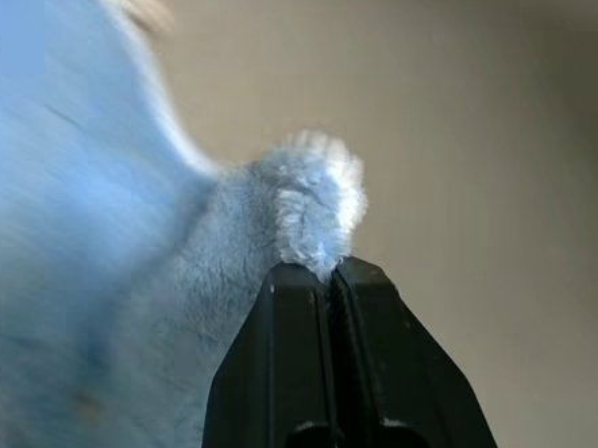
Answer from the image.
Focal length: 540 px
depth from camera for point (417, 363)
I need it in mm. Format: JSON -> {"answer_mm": 68}
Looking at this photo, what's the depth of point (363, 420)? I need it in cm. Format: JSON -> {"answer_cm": 6.3}
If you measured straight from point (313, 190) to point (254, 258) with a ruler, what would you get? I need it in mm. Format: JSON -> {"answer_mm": 18}
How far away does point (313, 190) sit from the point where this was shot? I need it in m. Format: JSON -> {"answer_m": 0.101}
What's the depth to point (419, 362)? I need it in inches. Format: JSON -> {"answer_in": 2.7}
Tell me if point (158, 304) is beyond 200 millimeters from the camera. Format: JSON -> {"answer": false}
